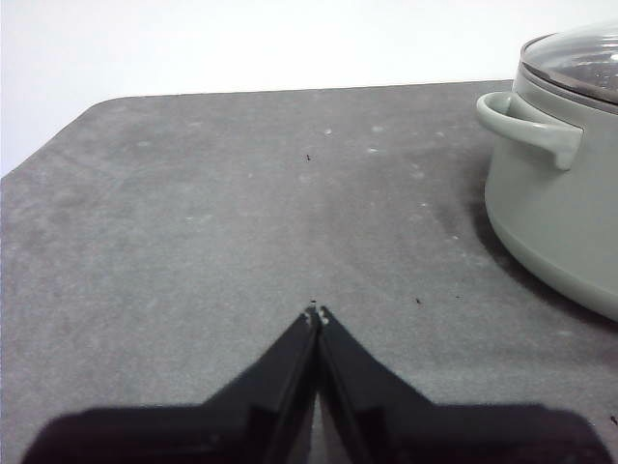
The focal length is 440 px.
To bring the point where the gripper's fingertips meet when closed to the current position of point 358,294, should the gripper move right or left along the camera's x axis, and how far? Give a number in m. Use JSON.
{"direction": "right", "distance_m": 0.031}

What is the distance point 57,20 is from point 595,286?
0.77m

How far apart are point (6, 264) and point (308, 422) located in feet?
1.10

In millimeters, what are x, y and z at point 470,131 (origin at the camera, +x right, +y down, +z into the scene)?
(199, -130, 566)

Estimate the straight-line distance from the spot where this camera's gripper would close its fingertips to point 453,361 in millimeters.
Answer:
162

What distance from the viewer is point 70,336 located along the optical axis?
28.7cm

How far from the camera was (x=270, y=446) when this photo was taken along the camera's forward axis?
0.227ft

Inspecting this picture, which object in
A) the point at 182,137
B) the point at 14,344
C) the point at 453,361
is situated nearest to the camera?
the point at 453,361

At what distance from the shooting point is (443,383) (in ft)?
0.82

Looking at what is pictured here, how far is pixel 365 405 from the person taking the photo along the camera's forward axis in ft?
0.25

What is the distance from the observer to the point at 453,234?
374 millimetres

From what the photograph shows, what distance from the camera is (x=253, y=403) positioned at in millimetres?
79

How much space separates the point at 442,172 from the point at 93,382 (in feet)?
1.23

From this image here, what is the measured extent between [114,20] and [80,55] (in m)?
0.08

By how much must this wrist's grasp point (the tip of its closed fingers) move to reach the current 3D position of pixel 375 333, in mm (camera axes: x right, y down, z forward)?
(38, 38, 151)

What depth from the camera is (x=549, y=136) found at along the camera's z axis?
24.4 centimetres

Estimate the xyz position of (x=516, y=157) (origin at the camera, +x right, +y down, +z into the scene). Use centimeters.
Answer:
(13.2, -5.0, 29.1)

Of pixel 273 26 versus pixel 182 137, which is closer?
pixel 182 137

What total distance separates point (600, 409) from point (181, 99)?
2.273 feet

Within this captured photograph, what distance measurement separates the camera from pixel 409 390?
0.271ft

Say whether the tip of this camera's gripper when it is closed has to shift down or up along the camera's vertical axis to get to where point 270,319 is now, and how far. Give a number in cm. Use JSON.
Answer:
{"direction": "down", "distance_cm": 3.2}

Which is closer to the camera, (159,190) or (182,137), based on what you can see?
(159,190)

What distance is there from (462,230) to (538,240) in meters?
0.10

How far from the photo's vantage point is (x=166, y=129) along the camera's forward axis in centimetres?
60.7

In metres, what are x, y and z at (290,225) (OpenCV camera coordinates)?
(-0.023, -0.006, 0.394)

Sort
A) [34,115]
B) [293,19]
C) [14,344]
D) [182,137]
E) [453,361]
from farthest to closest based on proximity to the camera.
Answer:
[34,115] → [293,19] → [182,137] → [14,344] → [453,361]

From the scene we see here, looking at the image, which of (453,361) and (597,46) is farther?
(597,46)
